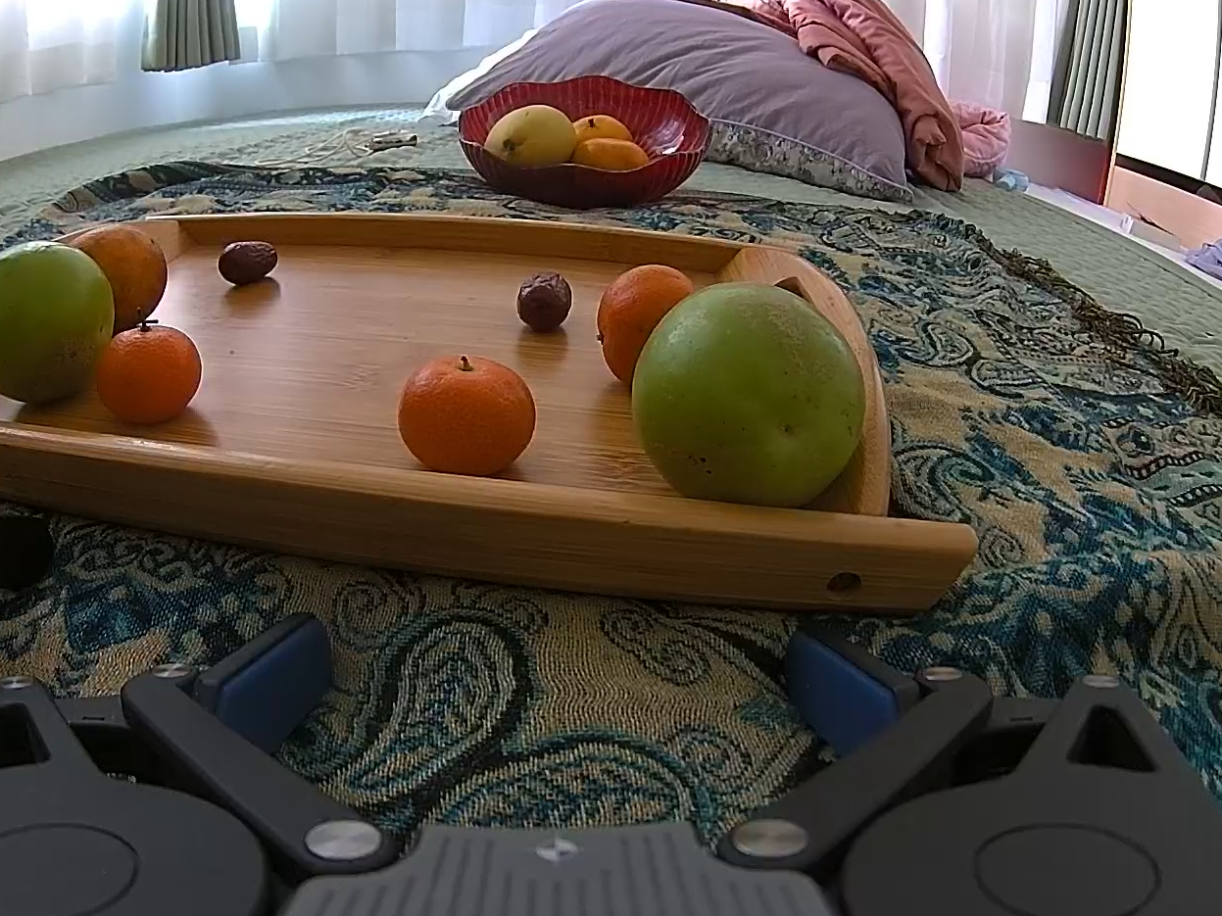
Where in the image can you see a green apple? Don't guess: give missing if it isn't shown. Answer: 746,393
Find a wooden tray and give the pixel. Don't guess: give missing if it isn't shown. Answer: 372,506
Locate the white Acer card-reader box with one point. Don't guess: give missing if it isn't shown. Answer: missing
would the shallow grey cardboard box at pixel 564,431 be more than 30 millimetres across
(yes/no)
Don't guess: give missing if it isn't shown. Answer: missing
Where in the image can you see a red bowl? Don't guess: give missing if it isn't shown. Answer: 585,186
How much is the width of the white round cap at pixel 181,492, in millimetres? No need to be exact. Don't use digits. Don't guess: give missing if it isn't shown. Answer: missing
